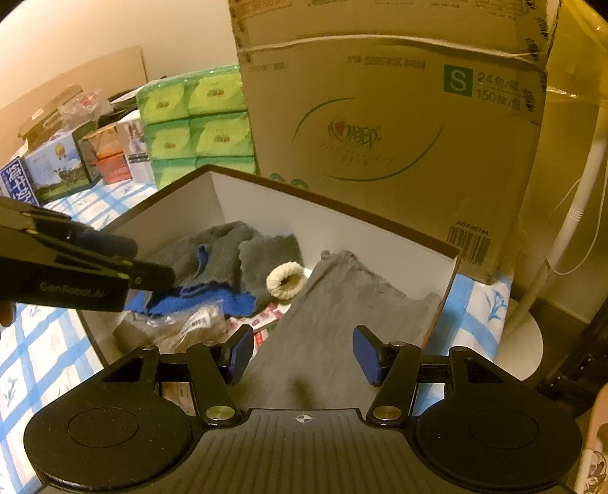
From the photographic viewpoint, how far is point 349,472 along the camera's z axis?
0.040 m

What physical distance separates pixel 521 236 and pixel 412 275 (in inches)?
12.23

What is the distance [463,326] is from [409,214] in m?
0.150

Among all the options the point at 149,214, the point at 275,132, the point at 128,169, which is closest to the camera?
the point at 149,214

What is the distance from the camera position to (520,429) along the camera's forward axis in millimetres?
41

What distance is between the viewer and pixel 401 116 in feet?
0.838

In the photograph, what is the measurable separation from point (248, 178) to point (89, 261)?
24.0cm

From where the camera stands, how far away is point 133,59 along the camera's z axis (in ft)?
3.977

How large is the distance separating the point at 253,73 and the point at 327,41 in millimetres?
140

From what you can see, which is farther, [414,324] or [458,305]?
[458,305]

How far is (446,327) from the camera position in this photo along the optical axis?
0.917 ft

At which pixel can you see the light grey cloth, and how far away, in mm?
(342,322), 256 mm

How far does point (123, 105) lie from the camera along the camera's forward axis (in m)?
1.039

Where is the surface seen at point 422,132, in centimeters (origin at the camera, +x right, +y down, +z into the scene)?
(12.3, -13.5, 25.2)

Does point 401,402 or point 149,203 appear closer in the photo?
point 401,402

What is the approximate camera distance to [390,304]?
26.9 cm

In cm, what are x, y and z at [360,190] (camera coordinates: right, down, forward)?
(7.4, -9.4, 35.7)

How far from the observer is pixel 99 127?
937 millimetres
